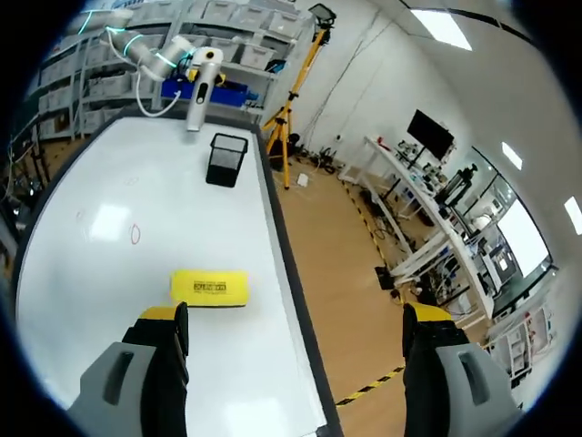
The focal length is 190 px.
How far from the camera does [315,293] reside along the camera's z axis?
4.042 feet

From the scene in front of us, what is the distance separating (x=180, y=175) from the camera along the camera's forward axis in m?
0.376

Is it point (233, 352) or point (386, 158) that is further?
point (386, 158)

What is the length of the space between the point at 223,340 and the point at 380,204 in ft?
7.840

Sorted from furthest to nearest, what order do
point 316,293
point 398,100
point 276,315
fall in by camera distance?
1. point 398,100
2. point 316,293
3. point 276,315

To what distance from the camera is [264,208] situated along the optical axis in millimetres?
417

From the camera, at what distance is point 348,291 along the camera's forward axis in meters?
1.355

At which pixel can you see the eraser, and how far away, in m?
(210, 287), 0.231 m

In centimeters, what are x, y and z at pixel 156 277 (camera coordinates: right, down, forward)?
(-20.7, 8.1, 22.3)

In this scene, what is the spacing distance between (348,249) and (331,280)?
418 millimetres

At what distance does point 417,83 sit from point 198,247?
3635mm

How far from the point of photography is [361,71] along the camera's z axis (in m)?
1.876

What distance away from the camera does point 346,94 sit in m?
2.134

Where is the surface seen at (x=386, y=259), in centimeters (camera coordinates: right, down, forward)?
(93.8, 38.5, 181.5)

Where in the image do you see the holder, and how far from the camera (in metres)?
[225,159], 0.360 metres

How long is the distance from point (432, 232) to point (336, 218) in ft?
8.270

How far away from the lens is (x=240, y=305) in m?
0.236

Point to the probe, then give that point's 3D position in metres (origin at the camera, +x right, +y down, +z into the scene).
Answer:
[201,91], at (-0.220, -0.306, 0.330)

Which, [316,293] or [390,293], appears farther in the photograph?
[390,293]

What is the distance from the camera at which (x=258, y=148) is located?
0.599 m
